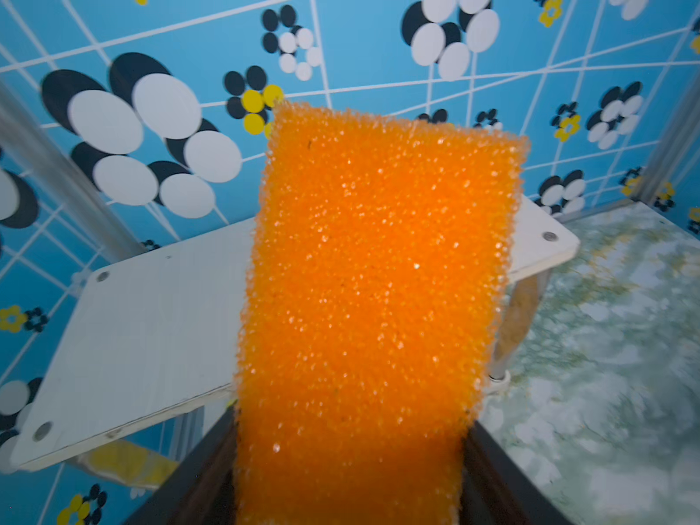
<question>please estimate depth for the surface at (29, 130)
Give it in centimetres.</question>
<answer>40.2</answer>
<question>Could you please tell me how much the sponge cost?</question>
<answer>I'm sorry, but I can't tell its price from the photo.</answer>
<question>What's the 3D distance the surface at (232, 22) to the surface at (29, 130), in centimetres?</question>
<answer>32.5</answer>
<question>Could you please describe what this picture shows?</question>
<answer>An orange sponge is held up close to the camera by dark gripper fingers, in front of a small white shelf or stand, a marbled green-and-white surface and a blue patterned backdrop.</answer>
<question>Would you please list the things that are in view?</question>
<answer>There is an orange sponge, dark gripper fingers, a white board on supports, a marbled surface and a blue patterned backdrop.</answer>
